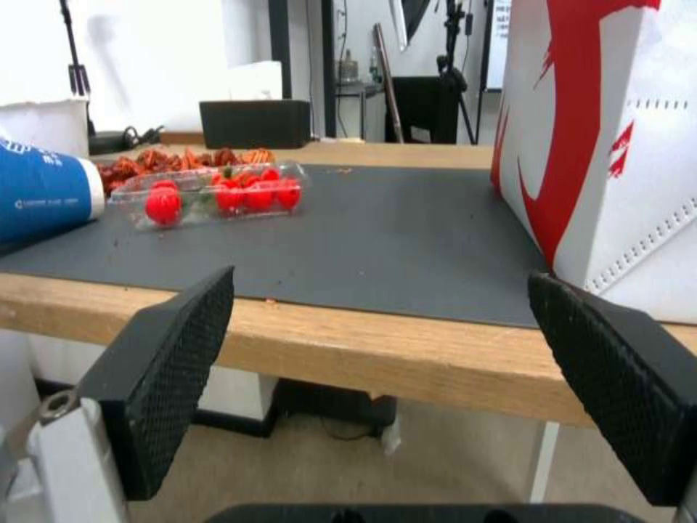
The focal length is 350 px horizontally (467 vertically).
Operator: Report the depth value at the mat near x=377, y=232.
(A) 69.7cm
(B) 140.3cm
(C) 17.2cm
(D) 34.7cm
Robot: (D) 34.7cm
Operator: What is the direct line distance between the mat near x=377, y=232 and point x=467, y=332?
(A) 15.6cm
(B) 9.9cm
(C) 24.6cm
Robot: (A) 15.6cm
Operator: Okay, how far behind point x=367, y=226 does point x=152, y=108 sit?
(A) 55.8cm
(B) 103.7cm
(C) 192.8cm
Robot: (A) 55.8cm
